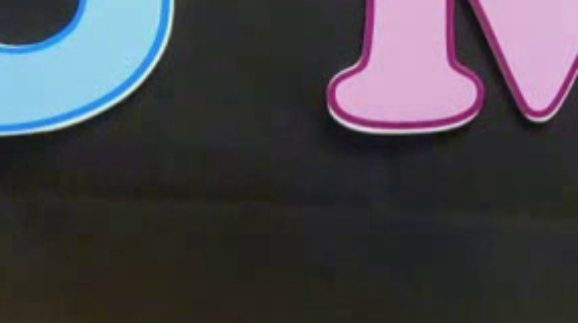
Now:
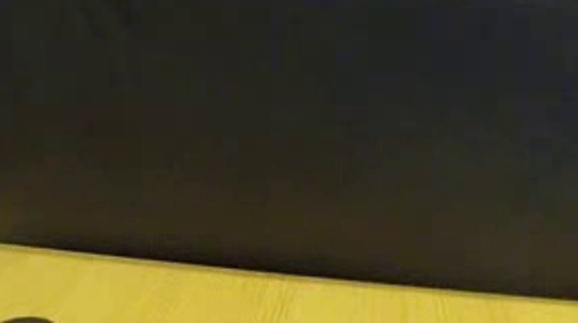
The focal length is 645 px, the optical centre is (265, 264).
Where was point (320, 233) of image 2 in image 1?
out of view
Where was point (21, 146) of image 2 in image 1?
[5, 317]
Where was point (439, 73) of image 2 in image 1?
[269, 264]
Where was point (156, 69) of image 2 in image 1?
[85, 270]
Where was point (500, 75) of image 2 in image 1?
[311, 261]
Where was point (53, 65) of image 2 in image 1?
[19, 267]
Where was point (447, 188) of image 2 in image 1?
out of view
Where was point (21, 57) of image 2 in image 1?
out of view
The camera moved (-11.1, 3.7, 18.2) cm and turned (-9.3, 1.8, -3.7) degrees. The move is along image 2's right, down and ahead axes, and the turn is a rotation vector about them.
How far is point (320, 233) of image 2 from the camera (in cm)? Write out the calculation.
Match in image 1: out of view, so can't triangulate
Depth ≈ 43.9 cm
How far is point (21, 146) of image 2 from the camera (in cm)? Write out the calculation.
Match in image 1: (5, 317)
Lens distortion: too large to triangulate
Depth ≈ 41.6 cm
